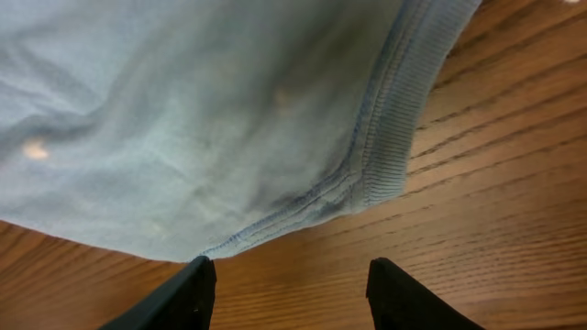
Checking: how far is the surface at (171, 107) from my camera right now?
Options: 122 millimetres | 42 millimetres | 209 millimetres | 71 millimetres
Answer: 122 millimetres
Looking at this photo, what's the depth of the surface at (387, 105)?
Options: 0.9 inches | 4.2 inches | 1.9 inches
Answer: 4.2 inches
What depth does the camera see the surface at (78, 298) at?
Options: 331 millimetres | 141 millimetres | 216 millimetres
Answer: 216 millimetres
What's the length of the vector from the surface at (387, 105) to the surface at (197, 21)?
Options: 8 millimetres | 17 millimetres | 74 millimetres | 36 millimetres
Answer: 74 millimetres
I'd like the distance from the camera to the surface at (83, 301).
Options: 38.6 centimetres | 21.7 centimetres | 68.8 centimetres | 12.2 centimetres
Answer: 21.7 centimetres
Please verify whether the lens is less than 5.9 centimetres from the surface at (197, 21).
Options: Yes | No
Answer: No
